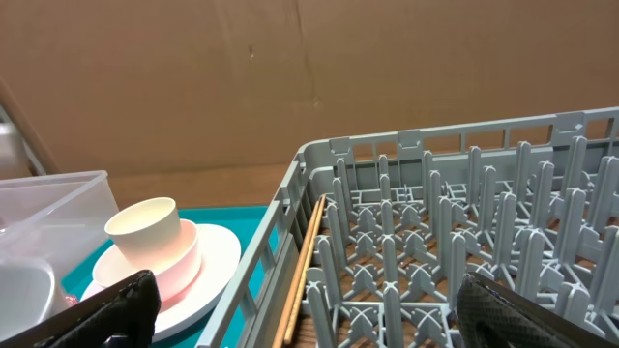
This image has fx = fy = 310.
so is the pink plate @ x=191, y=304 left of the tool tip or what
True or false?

True.

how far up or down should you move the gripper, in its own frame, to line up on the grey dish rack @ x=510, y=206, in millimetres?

Down: 70 millimetres.

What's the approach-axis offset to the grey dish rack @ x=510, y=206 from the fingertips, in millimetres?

167 millimetres.

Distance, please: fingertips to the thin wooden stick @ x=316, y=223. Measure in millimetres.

309 millimetres.

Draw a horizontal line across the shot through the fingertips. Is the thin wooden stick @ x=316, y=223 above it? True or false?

True.

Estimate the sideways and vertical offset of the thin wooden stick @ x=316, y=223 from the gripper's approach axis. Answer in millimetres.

Right: 11 millimetres, then down: 155 millimetres.

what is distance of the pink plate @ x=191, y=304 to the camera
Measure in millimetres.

333 millimetres.

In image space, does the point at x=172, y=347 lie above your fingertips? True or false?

False.

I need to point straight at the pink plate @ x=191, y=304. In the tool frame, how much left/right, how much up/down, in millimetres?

Left: 124 millimetres, then down: 195 millimetres.

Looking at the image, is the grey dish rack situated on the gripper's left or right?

Right.

